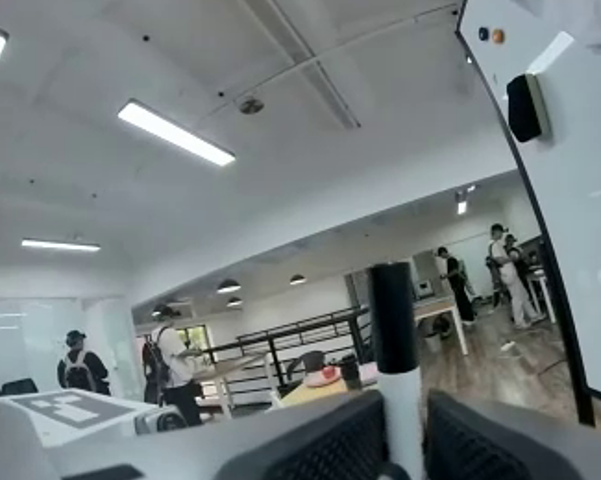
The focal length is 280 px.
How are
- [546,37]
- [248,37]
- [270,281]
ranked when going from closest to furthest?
1. [546,37]
2. [248,37]
3. [270,281]

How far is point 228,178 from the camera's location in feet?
12.909

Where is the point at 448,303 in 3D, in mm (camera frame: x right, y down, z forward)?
(2010, 908, 3416)

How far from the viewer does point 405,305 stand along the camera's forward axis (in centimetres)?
9.7

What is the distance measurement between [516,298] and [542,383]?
5.626ft

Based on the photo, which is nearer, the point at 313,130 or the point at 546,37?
the point at 546,37

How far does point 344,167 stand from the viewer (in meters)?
3.237

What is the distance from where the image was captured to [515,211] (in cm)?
321.9

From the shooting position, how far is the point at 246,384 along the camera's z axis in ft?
11.887

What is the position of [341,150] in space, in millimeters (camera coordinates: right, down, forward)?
(448, -1079, 3275)

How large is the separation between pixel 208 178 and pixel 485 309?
14.950 ft

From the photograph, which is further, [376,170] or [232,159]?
[232,159]

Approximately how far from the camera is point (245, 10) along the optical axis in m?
2.034

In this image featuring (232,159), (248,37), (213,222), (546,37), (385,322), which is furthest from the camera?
(213,222)

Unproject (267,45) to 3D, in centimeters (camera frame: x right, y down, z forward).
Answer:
(-41.0, -177.6, 240.0)

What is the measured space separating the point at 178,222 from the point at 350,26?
3.480 metres

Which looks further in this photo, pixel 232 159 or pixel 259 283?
pixel 259 283

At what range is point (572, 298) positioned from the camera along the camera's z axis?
0.348 m

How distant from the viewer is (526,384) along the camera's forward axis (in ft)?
5.082

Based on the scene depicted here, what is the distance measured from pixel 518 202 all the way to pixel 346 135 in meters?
2.682

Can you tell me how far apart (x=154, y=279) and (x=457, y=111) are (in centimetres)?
502.8

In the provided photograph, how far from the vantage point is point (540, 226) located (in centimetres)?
41.8

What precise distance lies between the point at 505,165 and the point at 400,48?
1.674 metres
